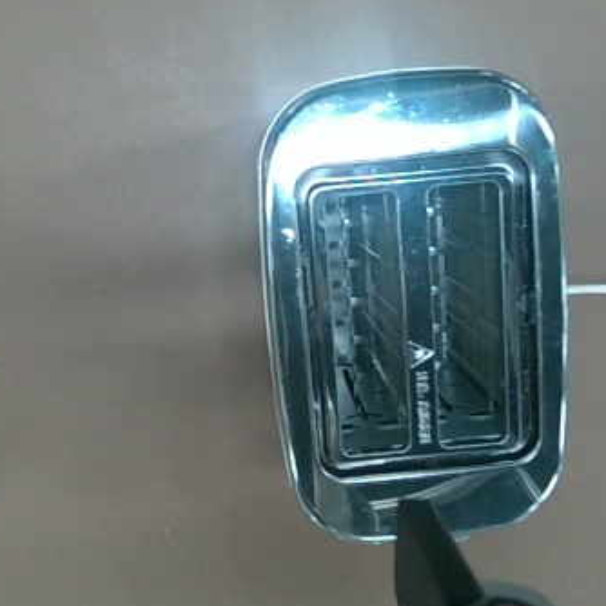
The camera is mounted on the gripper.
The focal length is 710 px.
What is the depth gap between the gripper fingertips and the toaster at pixel column 420, row 303, along the approach direction only? Approximately 20.9 cm
To aim at the toaster at pixel column 420, row 303, where should the TCP go, across and up or down? 10.7 cm right, 1.2 cm up
